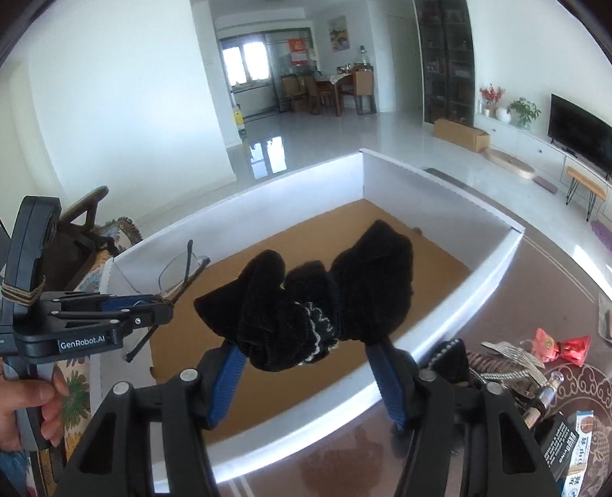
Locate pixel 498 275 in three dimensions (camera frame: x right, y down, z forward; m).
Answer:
(0.238, 0.029, 0.231)

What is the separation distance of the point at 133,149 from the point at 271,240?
1697mm

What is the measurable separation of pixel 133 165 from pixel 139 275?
166.0cm

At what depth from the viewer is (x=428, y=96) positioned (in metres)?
2.502

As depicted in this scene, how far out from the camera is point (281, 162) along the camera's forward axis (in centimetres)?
228.9

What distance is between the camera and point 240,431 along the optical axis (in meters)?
0.192

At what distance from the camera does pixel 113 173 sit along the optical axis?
4.460 ft

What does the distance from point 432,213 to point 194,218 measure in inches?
13.74

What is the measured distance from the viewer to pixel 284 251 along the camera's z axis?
393mm

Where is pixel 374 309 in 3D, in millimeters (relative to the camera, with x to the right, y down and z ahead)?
(29, 25, 97)

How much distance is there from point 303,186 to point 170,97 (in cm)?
164.3

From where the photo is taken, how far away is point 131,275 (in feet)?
1.025

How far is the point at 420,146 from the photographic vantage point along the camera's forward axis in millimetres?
2187

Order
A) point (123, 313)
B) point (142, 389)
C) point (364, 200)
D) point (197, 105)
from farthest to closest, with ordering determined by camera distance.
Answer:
point (197, 105), point (364, 200), point (123, 313), point (142, 389)

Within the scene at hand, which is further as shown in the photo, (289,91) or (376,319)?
(289,91)

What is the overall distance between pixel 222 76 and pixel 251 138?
110.8cm

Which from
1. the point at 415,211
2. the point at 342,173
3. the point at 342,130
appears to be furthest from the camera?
the point at 342,130

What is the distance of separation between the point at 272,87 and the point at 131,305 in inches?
217.40

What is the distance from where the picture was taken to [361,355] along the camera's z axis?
9.62 inches

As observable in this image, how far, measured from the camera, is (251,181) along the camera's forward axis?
2001 mm

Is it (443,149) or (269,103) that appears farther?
(269,103)

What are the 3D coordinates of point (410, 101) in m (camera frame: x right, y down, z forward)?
(1.847, -2.655, 3.477)
